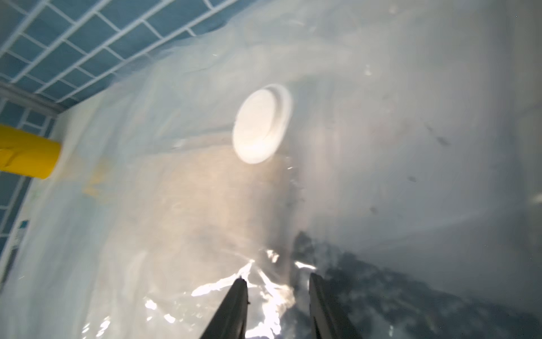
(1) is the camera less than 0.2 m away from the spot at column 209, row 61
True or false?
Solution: false
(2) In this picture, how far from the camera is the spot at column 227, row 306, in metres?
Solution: 0.07 m
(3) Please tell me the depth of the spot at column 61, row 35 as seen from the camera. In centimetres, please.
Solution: 37 cm
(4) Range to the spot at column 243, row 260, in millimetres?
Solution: 134 mm
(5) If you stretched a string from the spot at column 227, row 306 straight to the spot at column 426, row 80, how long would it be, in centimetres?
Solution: 20 cm
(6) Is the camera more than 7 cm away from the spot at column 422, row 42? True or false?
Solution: true
